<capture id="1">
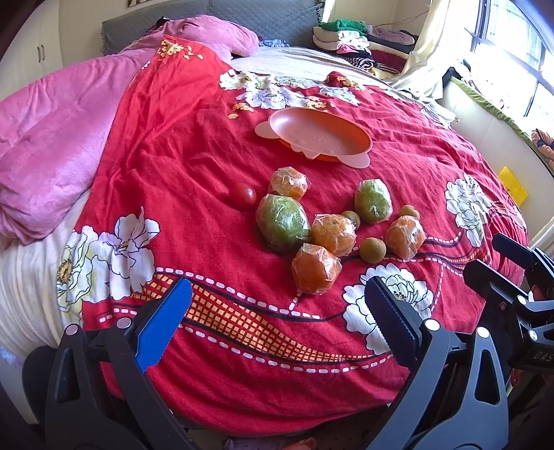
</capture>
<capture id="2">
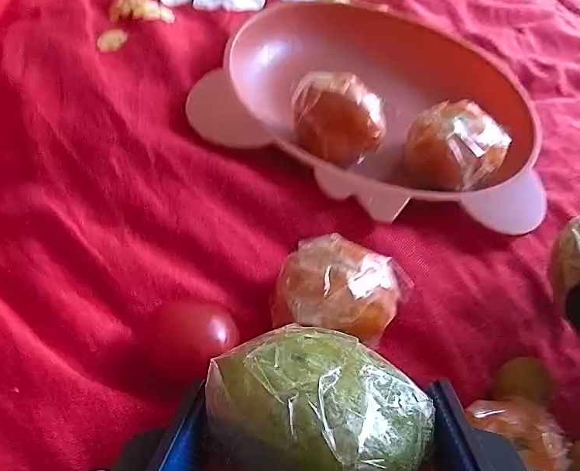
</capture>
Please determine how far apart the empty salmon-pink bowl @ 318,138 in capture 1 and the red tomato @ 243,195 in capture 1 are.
approximately 17.5cm
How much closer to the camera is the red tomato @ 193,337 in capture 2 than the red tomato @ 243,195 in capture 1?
7.7cm
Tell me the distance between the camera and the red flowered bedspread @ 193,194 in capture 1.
approximately 20.6cm
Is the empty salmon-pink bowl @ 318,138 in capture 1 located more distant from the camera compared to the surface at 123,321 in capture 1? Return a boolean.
true
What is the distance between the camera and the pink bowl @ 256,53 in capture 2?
approximately 21.9cm
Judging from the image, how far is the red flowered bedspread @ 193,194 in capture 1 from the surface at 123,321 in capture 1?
approximately 16.0cm
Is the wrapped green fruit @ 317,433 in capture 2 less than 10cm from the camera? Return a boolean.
true
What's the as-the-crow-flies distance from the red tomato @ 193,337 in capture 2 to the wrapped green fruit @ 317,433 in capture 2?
approximately 5.4cm
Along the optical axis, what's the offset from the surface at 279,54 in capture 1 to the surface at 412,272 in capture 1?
approximately -79.8cm
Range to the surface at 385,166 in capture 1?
approximately 26.4cm
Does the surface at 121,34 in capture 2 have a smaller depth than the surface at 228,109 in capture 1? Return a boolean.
true
